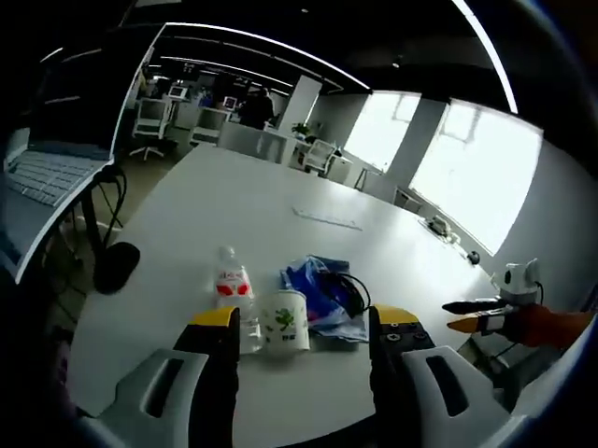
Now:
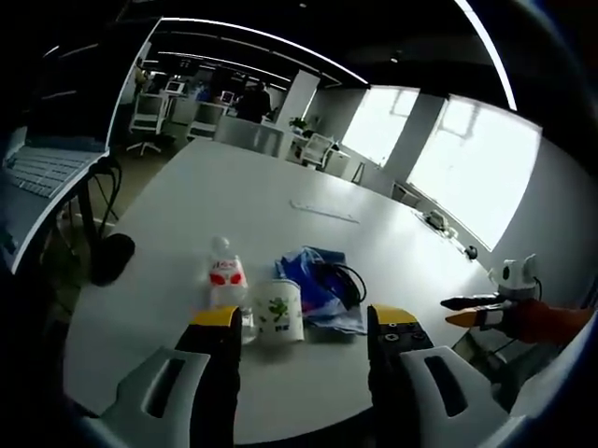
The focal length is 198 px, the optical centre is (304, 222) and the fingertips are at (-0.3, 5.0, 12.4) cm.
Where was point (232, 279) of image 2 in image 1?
[239, 290]
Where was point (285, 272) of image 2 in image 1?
[291, 281]
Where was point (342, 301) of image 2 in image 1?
[346, 309]
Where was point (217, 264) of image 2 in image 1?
[223, 275]
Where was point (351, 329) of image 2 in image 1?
[355, 337]
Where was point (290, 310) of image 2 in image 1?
[296, 320]
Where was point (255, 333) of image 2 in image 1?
[262, 343]
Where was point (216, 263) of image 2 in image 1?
[222, 274]
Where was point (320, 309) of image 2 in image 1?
[325, 318]
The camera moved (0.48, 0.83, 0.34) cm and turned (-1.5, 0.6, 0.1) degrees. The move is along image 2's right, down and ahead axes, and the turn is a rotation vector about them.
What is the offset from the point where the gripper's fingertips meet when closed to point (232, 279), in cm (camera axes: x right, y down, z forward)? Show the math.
Match in image 1: (239, 290)
Lens distortion: small
With the camera's turn undone = (239, 290) rotated by (1.5, -0.6, -0.1) degrees = (237, 285)
Disparity in y = 285 - 279 = 6 px, too small to triangulate
Estimated depth: about 23.3 cm
Right of the camera: about -9.3 cm
Down from the camera: about 7.3 cm
Offset = (right, down, depth) - fingertips = (-9.3, 7.3, 23.3) - (-0.3, 5.0, 12.4) = (-9.0, 2.3, 10.9) cm
Between the fingers? no
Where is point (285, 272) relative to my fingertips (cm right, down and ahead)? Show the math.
Match in image 1: (291, 281)
Lens distortion: small
With the camera's turn undone = (291, 281) rotated by (1.5, -0.6, -0.1) degrees = (289, 275)
Disparity in x = 289 - 285 = 4 px, too small to triangulate
Estimated depth: about 34.2 cm
Right of the camera: about -3.4 cm
Down from the camera: about 8.8 cm
Offset = (right, down, depth) - fingertips = (-3.4, 8.8, 34.2) - (-0.3, 5.0, 12.4) = (-3.1, 3.8, 21.8) cm
Between the fingers? no
